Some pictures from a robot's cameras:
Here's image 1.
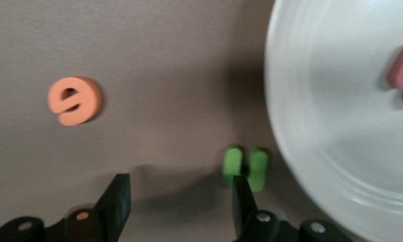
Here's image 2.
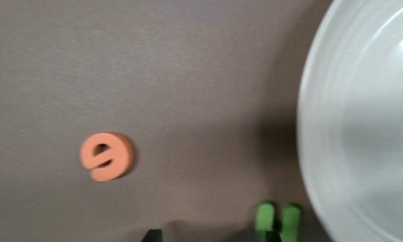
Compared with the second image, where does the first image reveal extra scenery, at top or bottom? Bottom
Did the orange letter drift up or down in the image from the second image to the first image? Up
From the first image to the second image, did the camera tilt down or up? Up
